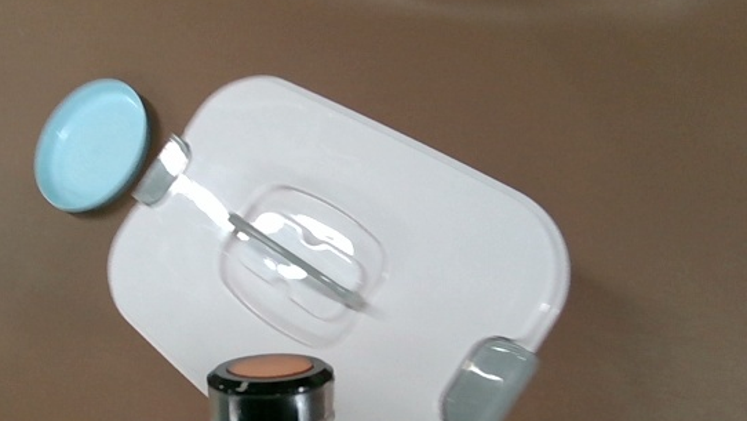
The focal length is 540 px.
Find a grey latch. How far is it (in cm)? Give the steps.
Location: (496, 369)
Edge pixels: (459, 372), (512, 406)
Apparent size = sqrt((512 - 459)**2 + (406 - 372)**2) = 63 px
Real size ~ 3.6 cm
Distance from the camera = focal length * real size / apparent size = 540 * 3.6 / 63 = 30.9 cm
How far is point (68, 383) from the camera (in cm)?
62.7
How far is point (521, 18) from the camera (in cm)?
53.1
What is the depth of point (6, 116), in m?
0.799
